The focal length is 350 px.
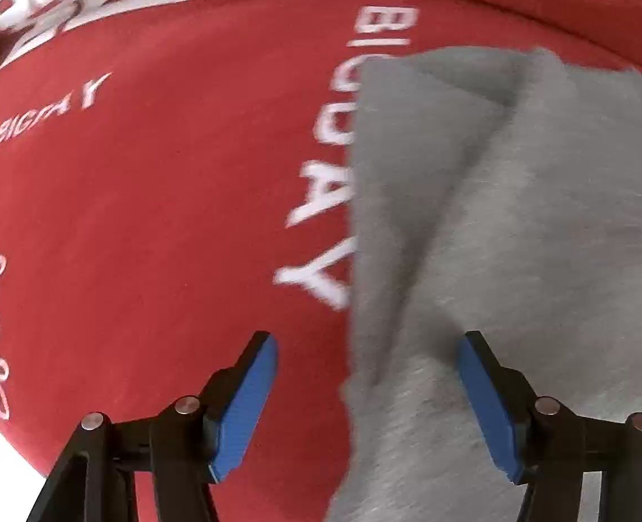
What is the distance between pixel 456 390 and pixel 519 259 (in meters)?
0.054

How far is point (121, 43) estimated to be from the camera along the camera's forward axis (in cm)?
22.8

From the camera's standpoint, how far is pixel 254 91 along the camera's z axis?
0.621ft

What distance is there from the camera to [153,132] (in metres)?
0.205

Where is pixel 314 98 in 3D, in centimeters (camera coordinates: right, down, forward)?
(-0.6, -9.0, 17.8)

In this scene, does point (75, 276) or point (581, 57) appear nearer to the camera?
point (581, 57)

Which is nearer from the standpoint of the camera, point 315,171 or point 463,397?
point 463,397

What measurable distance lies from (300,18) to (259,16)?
0.112 feet

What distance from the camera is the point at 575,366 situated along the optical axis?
0.312ft

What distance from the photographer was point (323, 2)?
193 millimetres

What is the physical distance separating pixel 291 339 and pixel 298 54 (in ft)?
0.550

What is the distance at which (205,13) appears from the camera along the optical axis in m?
0.216

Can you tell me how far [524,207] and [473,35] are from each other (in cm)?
13.5

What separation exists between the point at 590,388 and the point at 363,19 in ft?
0.778

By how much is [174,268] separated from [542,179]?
0.620ft

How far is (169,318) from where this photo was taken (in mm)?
180

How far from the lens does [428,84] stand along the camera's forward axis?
15.4 cm

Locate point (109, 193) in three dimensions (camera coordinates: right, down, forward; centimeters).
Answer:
(-15.1, -4.4, 20.8)

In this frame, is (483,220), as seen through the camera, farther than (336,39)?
No

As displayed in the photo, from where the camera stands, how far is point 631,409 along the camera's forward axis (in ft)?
0.267

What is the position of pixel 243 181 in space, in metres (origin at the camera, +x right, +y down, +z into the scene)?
(-0.042, -0.042, 0.179)
